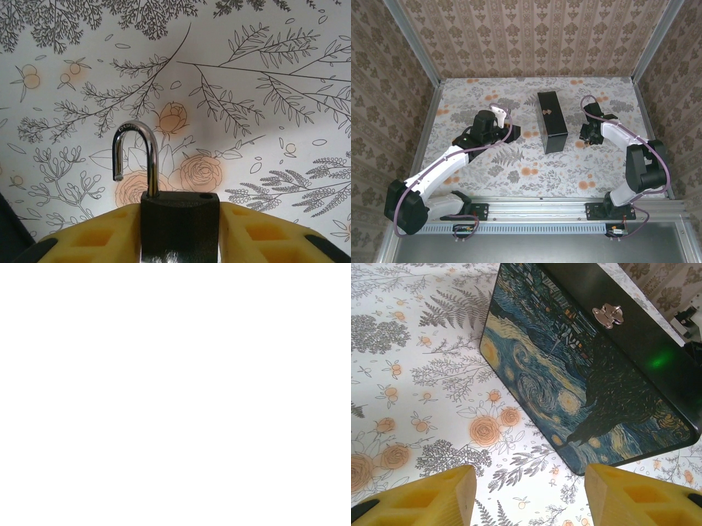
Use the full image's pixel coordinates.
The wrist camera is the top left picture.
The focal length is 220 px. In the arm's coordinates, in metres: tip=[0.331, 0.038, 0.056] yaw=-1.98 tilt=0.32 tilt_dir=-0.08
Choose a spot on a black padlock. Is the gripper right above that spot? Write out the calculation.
Black padlock: at (180, 222)
Where the gripper would land: (179, 212)
Error right in the picture ≈ 0.001 m
Error up in the picture ≈ 0.004 m
Picture right, in the arm's axes = (cos(yaw), sin(yaw)) = (cos(-1.98), sin(-1.98)) = (-0.398, -0.917)
Picture up, in the arm's axes = (-sin(yaw), cos(yaw)) = (0.917, -0.398)
Move = error right · picture right + error up · picture up = 0.001 · (-0.398, -0.917) + 0.004 · (0.917, -0.398) = (0.003, -0.003) m
New position = tip + move = (0.331, 0.038) + (0.003, -0.003) = (0.334, 0.035) m
Distance to move = √(0.003² + (-0.003)²) = 0.004 m
Lined up (within 0.02 m)? 0.004 < 0.02, so yes
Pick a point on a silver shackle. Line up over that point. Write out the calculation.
Silver shackle: at (153, 159)
Where the gripper would land: (179, 212)
Error right in the picture ≈ -0.011 m
Error up in the picture ≈ 0.025 m
Picture right, in the arm's axes = (cos(yaw), sin(yaw)) = (cos(-1.98), sin(-1.98)) = (-0.398, -0.917)
Picture up, in the arm's axes = (-sin(yaw), cos(yaw)) = (0.917, -0.398)
Move = error right · picture right + error up · picture up = -0.011 · (-0.398, -0.917) + 0.025 · (0.917, -0.398) = (0.027, 0.000) m
New position = tip + move = (0.331, 0.038) + (0.027, 0.000) = (0.358, 0.038) m
Distance to move = √(0.027² + 0.000²) = 0.027 m
Lined up already (within 0.02 m)? 0.027 ≥ 0.02, so no
